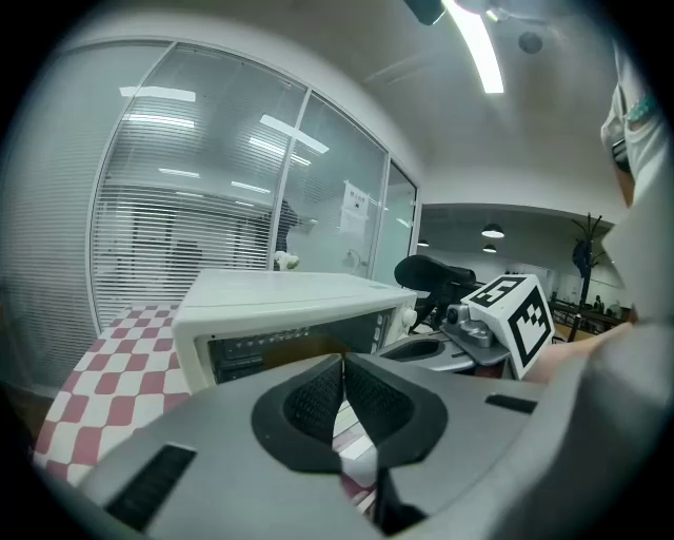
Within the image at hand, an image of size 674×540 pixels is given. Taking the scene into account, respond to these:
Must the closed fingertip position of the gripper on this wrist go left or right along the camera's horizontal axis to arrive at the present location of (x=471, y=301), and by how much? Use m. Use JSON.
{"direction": "right", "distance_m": 0.140}

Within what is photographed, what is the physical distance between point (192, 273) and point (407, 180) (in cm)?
248.0

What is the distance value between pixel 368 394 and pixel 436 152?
3174mm

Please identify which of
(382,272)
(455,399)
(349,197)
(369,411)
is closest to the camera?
(455,399)

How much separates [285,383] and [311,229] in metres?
1.12

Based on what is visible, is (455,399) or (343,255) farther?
(343,255)

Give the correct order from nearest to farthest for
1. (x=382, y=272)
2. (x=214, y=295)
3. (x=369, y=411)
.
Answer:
(x=369, y=411)
(x=214, y=295)
(x=382, y=272)

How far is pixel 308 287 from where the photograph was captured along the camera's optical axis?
28.0 centimetres

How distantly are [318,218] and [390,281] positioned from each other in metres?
1.31

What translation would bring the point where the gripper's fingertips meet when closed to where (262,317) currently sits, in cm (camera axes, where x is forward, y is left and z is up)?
(3.3, 8.1, 0.8)

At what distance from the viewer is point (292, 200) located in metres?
0.98

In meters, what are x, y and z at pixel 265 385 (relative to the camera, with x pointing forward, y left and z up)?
(0.062, 0.034, -0.055)

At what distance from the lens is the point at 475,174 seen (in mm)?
1612

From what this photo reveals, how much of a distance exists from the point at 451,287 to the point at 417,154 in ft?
6.49

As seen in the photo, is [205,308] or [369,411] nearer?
[369,411]

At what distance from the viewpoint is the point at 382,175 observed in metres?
1.54

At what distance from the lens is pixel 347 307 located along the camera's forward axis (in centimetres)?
21.7

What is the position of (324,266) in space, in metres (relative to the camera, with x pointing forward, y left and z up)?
(1.268, 0.108, 0.037)

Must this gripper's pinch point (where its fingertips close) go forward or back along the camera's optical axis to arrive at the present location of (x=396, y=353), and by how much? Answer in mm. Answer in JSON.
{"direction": "forward", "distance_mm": 53}

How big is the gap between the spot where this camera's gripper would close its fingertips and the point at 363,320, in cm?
27.8

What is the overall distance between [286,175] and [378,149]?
1141mm

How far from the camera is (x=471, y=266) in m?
3.91

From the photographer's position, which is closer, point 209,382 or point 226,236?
point 209,382

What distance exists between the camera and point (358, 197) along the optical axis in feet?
4.46

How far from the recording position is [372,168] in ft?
4.63

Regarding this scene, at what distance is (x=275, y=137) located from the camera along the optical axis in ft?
2.64

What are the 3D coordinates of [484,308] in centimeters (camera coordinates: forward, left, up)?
(11.9, -14.1, -3.6)
